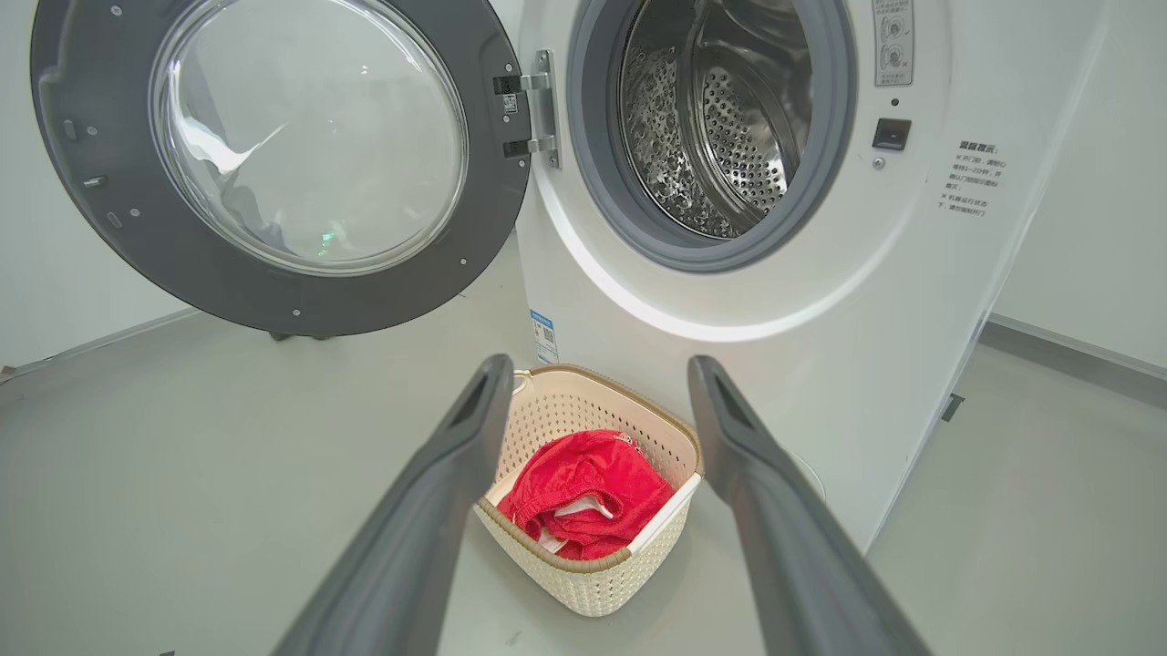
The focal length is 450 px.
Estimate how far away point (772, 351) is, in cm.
43.7
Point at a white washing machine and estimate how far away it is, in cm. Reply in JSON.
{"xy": [728, 274], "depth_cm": 46.1}
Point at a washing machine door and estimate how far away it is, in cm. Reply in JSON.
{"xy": [282, 164], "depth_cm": 42.2}
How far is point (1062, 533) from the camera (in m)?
0.503
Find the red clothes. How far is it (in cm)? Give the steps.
Location: (584, 492)
Edge pixels: (548, 536), (634, 440)
Size in the image = sqrt((634 - 548)^2 + (536 - 440)^2) = 129 px
Actual size ≈ 14.3 cm
Depth = focal length * actual size / size in the image = 450 * 14.3 / 129 = 49.9 cm
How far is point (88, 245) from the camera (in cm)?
86.6
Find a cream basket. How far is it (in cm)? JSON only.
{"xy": [584, 574], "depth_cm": 37.9}
